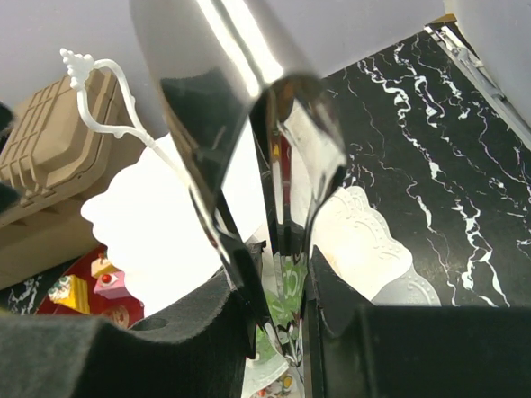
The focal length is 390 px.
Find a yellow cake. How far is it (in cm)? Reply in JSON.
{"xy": [69, 295], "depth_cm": 60.1}
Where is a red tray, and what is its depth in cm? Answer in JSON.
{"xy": [122, 310], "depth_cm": 58.6}
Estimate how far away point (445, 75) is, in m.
0.61
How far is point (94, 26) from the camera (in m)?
0.62
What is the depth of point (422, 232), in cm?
47.4
